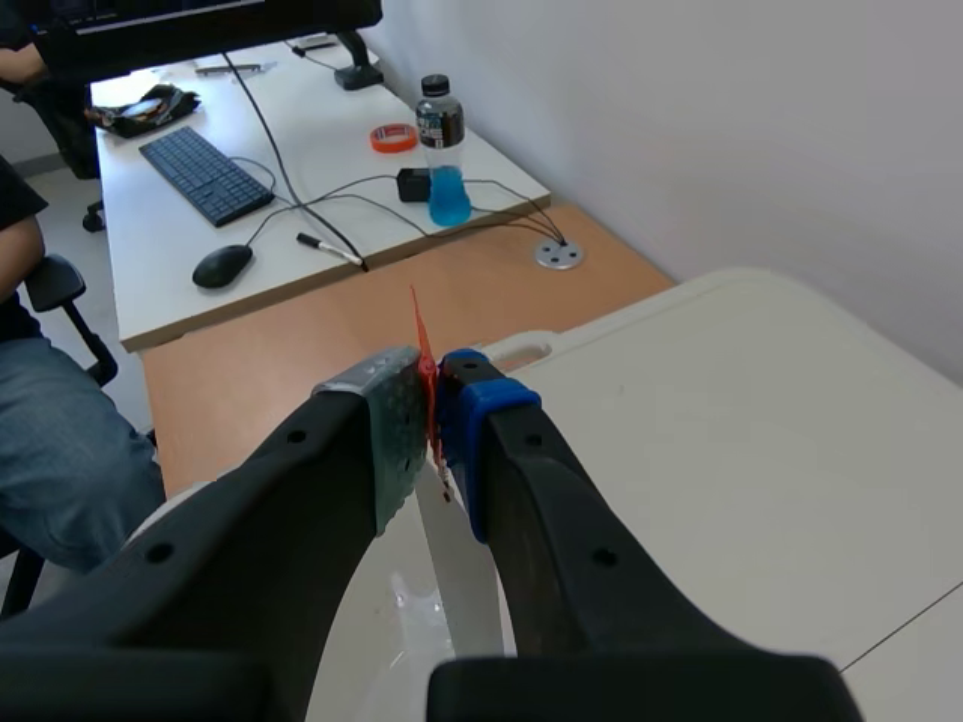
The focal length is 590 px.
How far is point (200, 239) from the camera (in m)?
0.96
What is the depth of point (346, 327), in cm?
81.0
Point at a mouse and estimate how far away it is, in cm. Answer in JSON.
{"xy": [218, 266], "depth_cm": 87.4}
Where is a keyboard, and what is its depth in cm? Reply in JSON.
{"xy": [218, 188], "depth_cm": 105.2}
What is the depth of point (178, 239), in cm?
97.3
